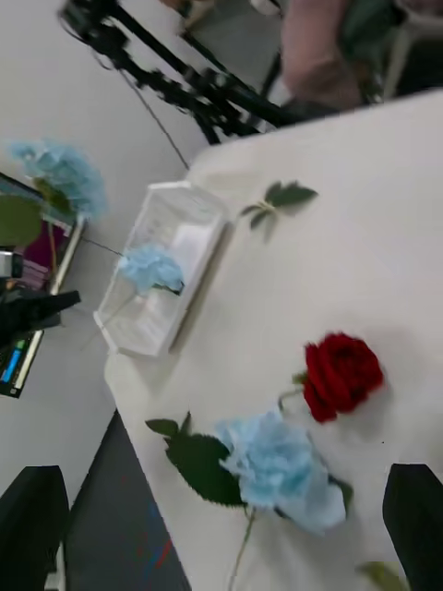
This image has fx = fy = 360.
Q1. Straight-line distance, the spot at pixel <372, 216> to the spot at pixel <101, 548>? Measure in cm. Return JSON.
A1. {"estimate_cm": 258.5}

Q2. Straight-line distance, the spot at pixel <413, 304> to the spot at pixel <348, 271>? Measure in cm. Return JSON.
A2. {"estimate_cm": 10.2}

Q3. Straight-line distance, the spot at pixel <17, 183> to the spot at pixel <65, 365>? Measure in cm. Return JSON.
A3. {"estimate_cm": 114.8}

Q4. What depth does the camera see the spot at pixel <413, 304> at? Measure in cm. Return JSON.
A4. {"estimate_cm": 37.6}

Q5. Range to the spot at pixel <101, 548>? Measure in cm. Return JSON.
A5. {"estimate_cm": 221.8}

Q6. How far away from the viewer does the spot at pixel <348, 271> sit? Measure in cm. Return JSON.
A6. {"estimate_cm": 46.1}

